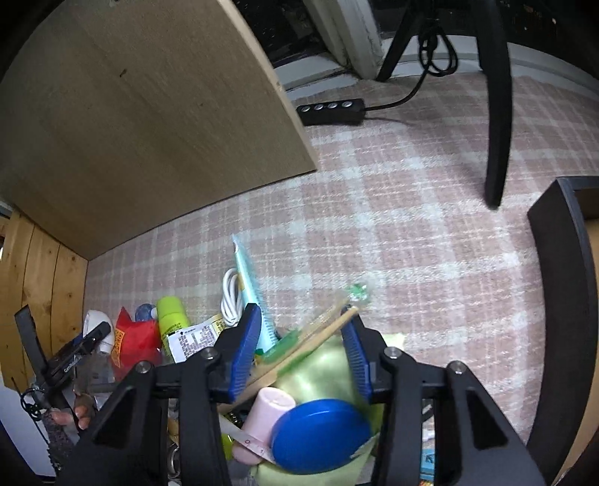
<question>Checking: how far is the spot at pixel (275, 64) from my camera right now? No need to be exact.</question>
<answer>21cm</answer>
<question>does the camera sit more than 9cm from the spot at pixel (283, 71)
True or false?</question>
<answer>true</answer>
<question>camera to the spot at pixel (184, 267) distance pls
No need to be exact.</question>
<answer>21cm</answer>
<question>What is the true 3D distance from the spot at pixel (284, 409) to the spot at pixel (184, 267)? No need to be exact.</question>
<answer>17cm</answer>
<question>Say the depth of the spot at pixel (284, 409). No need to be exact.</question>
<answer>9cm</answer>
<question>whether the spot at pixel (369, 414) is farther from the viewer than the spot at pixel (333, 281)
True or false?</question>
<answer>false</answer>
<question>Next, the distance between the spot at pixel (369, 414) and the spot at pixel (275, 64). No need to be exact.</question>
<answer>34cm</answer>
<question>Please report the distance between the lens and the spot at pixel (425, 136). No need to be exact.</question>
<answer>15cm</answer>
